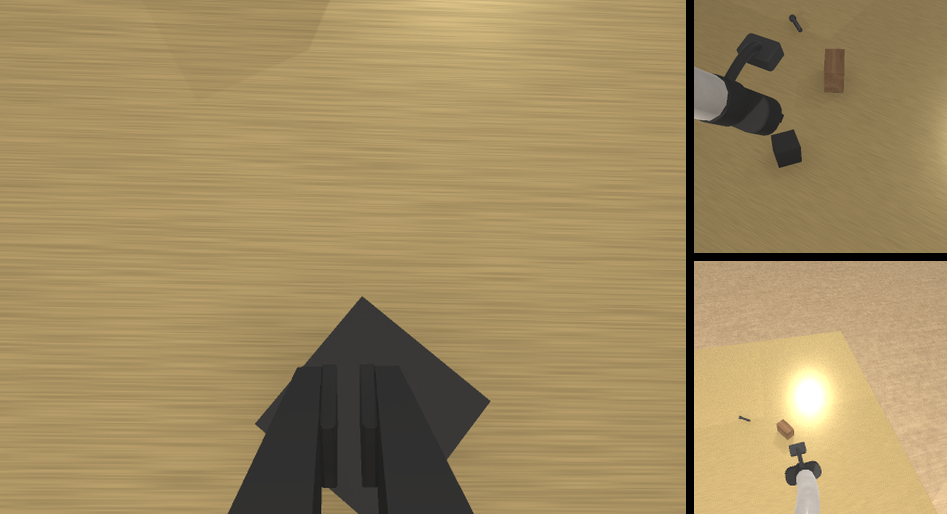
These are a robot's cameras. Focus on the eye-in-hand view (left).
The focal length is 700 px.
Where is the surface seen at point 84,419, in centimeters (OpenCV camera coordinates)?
(-7.2, 4.5, 19.6)

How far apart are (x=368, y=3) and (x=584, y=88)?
7.7cm

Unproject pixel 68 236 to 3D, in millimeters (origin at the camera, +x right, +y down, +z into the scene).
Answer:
(-82, -6, 208)

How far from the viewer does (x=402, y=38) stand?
23.1 cm

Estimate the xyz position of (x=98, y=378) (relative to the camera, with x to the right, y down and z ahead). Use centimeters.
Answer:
(-6.9, 3.5, 19.8)

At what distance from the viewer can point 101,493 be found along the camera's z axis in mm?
191

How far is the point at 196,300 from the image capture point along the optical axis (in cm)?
20.6

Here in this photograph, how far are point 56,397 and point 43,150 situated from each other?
75mm

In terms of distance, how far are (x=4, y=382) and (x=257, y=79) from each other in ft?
0.386

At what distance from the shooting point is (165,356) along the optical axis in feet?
0.660

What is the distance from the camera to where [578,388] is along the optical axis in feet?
0.673

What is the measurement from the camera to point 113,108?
219mm

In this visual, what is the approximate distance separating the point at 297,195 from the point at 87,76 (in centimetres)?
7.8

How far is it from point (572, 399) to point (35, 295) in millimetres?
159

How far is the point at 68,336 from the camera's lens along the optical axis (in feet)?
0.659

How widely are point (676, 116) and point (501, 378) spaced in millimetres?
106

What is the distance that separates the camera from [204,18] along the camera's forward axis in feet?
0.752

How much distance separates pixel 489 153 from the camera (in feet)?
0.730
